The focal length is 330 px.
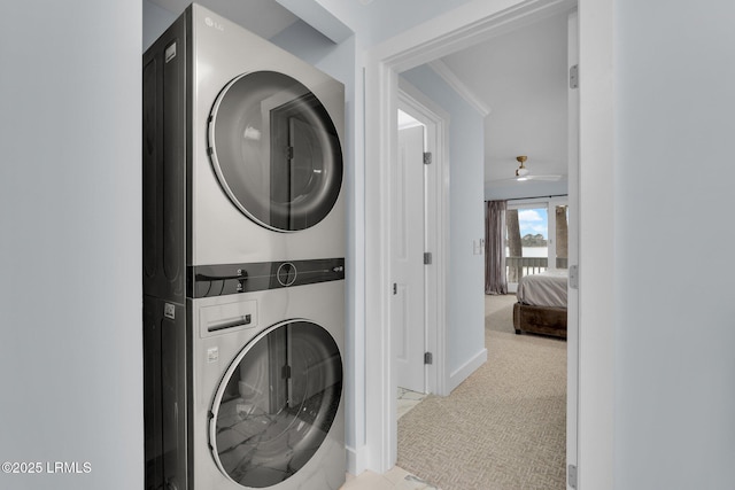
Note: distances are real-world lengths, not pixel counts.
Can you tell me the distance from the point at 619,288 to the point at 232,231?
1313 millimetres

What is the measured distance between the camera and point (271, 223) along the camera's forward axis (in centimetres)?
124

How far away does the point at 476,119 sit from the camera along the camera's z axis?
10.6 feet

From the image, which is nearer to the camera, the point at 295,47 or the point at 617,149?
the point at 617,149

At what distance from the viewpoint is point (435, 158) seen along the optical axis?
8.47ft

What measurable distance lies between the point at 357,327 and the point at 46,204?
1262 millimetres

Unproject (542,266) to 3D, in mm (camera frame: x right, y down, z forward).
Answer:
(4282, 533, 7988)

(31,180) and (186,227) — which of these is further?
(186,227)

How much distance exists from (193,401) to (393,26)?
1.82 metres

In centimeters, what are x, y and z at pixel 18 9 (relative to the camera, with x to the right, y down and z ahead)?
(-75, -50, 70)

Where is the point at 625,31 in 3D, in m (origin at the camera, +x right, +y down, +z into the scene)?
(0.84, -0.70, 1.06)

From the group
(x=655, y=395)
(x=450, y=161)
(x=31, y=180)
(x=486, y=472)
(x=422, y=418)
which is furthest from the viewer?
(x=450, y=161)

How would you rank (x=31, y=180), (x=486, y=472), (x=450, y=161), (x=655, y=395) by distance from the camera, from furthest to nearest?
(x=450, y=161) > (x=486, y=472) > (x=655, y=395) > (x=31, y=180)

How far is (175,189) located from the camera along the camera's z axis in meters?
1.10

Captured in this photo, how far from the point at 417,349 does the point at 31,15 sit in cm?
261

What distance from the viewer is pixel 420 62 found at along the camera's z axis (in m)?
1.66

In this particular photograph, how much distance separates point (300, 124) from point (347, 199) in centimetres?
46

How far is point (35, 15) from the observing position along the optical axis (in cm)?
72

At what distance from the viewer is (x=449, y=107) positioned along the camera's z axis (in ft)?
9.08

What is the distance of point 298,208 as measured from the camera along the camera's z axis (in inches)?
53.0

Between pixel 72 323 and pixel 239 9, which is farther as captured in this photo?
pixel 239 9

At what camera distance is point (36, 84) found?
2.38ft

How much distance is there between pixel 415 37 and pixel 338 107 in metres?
0.49
